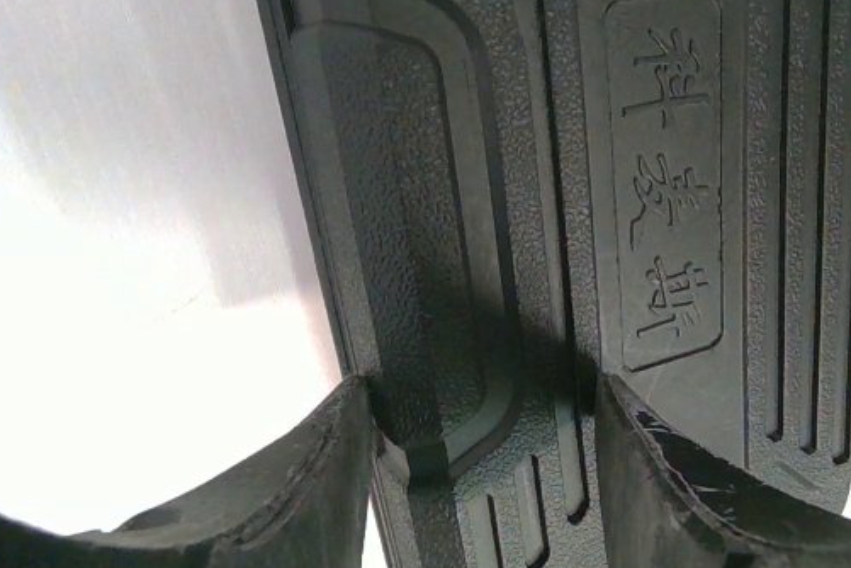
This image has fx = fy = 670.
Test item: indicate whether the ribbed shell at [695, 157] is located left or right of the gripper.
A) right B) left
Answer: A
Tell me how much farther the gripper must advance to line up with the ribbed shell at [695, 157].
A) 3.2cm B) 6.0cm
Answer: A
